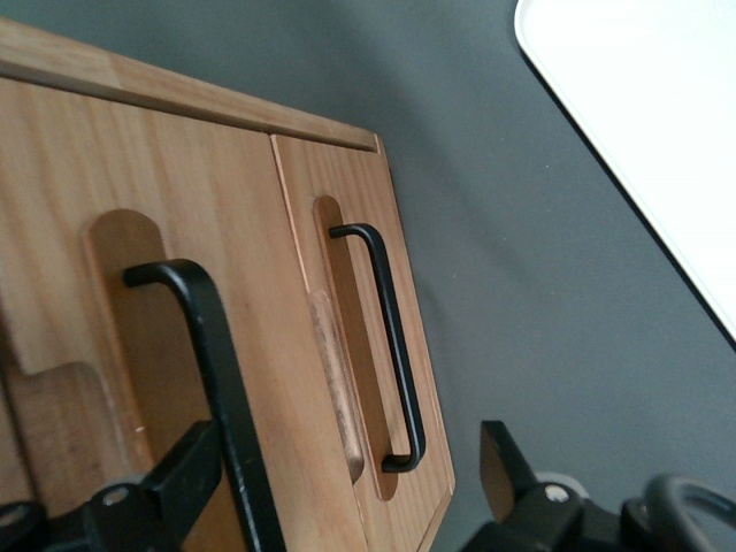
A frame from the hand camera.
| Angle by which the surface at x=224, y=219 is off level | 90° |
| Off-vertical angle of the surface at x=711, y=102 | 90° |
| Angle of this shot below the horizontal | 63° |
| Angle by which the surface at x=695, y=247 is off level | 0° |
